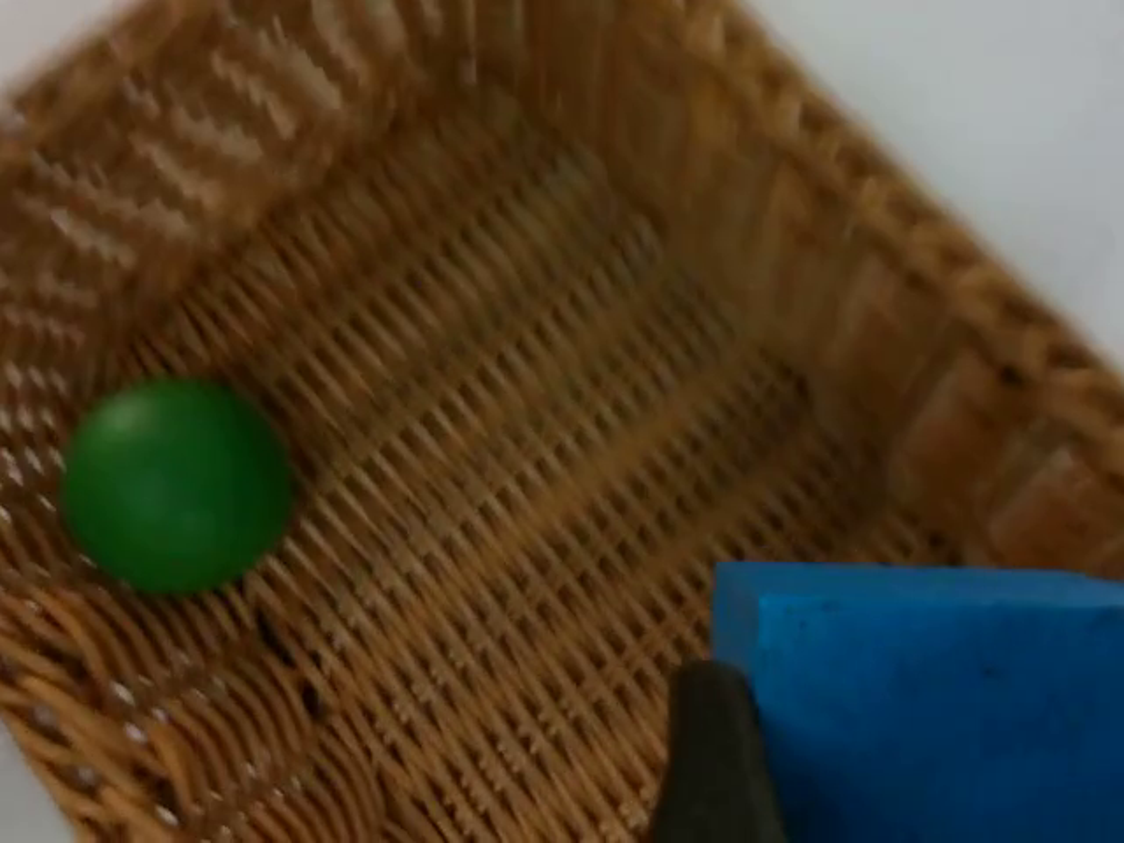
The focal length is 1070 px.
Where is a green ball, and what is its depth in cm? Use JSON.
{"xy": [178, 483], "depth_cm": 21.5}
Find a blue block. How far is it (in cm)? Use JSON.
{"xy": [922, 705], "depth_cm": 11.0}
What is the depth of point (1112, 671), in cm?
10.9
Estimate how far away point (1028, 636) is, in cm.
11.0
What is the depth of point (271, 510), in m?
0.226
